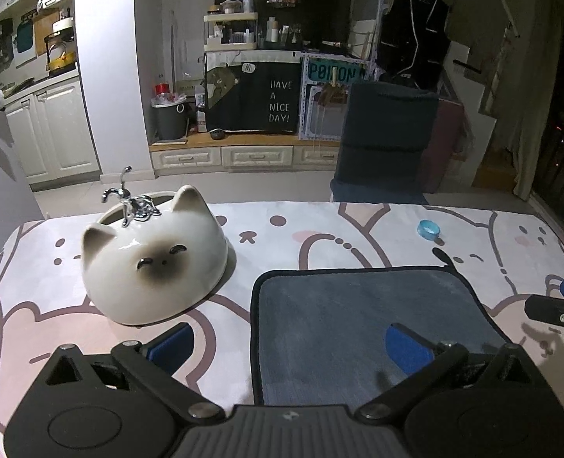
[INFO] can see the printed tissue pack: no
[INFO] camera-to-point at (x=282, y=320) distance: 30cm
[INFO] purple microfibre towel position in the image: not in the image
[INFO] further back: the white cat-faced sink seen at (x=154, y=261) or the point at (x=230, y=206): the point at (x=230, y=206)
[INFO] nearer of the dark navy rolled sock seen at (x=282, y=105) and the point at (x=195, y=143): can't see any dark navy rolled sock
